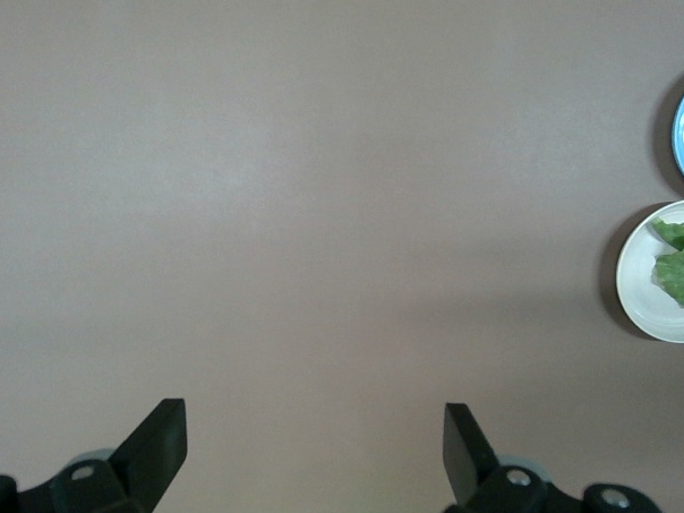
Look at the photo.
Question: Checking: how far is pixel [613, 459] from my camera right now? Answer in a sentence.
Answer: Measured from the camera, pixel [613, 459] is 652 millimetres away.

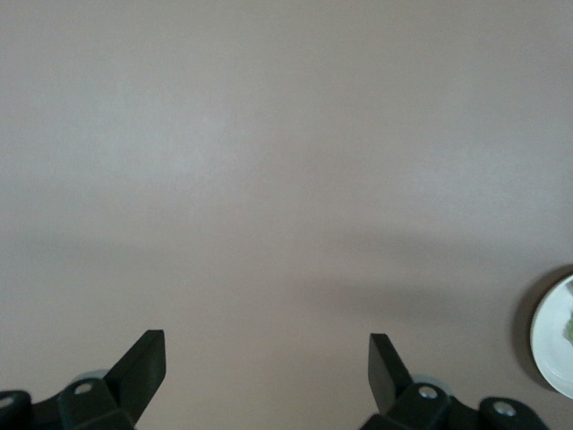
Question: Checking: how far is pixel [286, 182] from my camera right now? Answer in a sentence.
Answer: Measured from the camera, pixel [286, 182] is 481 millimetres away.

